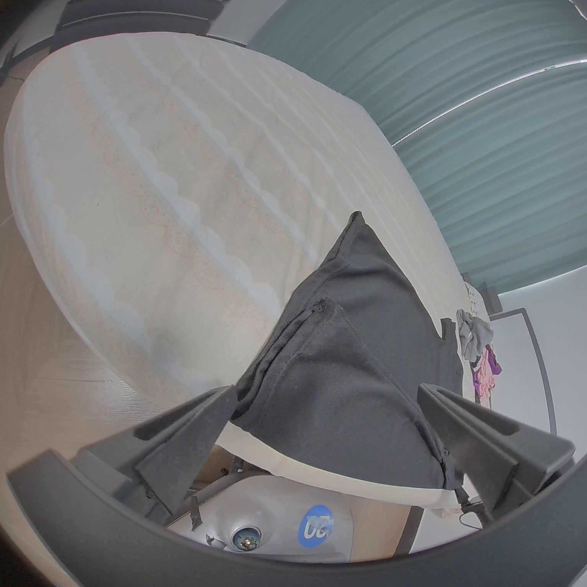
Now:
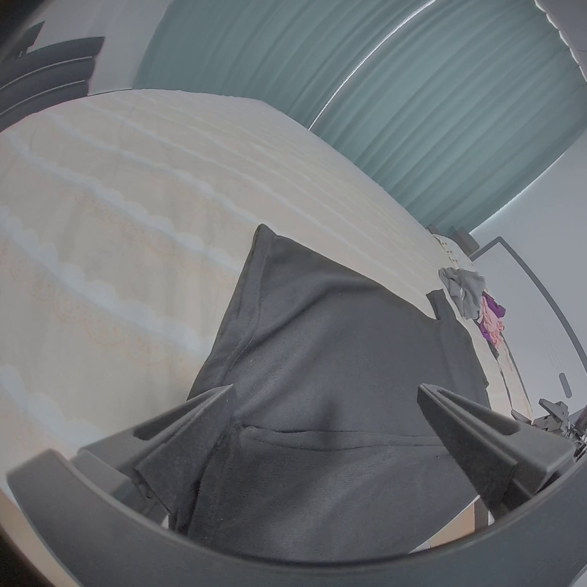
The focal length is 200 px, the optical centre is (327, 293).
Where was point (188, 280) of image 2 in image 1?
[316, 222]
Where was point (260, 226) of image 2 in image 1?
[357, 212]
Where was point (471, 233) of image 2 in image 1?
[500, 296]
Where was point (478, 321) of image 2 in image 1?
[474, 369]
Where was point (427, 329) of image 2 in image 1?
[433, 342]
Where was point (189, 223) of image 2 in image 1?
[319, 189]
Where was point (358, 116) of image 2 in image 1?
[439, 151]
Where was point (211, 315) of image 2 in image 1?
[324, 247]
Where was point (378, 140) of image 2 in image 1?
[448, 179]
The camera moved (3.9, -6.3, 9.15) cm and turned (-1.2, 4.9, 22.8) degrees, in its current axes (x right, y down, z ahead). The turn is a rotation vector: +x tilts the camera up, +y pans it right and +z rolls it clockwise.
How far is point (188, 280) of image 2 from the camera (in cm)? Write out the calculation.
Same point in image 1: (316, 222)
Lens distortion: too large to triangulate
Depth ≈ 13.1 cm
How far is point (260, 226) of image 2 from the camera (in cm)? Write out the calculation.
Same point in image 1: (357, 212)
Lens distortion: small
Corrected for the turn = (357, 212) rotated by (1.2, -4.9, -22.8) degrees = (306, 205)
Disparity in x = 306 - 260 = 46 px
Pixels from centre = 306 - 327 = -21 px
Depth = (focal length × move right - pixels from centre × move ahead) / disparity = (200 × 3.9 - (-21) × 9.15) / 46 = (780 - (-192.15)) / 46 = 972.15 / 46 = 21.1 cm
